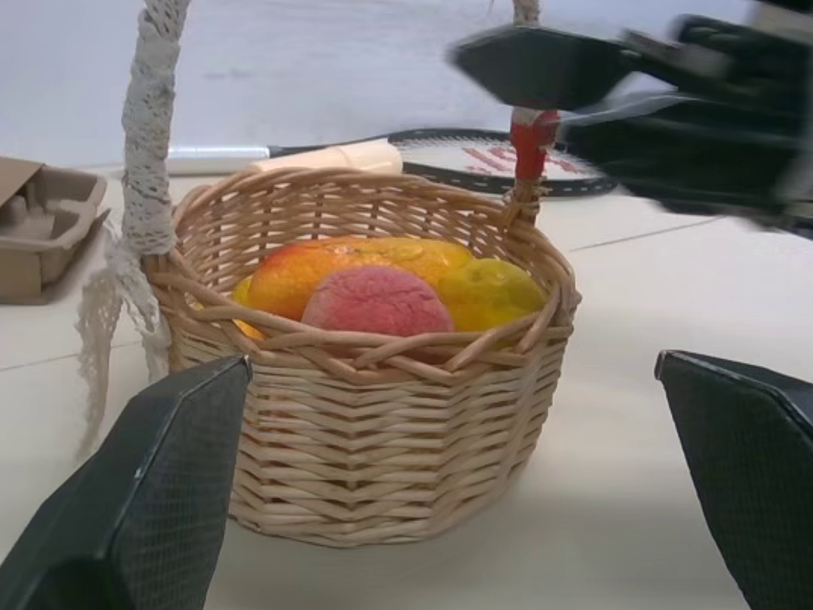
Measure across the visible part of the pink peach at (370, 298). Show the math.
Physical size ≈ 5.0 cm
Endpoints: (315, 293), (444, 306)
Size in pixels = √((444 − 315)² + (306 − 293)²) = 130 px
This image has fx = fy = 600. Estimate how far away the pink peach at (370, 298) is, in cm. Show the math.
Depth = focal length × physical size / size in pixels = 600 × 5.0 / 130 = 23.1 cm
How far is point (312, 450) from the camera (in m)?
0.219
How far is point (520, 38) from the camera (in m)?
0.212
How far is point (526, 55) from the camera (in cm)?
21.5
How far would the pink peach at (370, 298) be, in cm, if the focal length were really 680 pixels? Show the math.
Depth = focal length × physical size / size in pixels = 680 × 5.0 / 130 = 26.2 cm
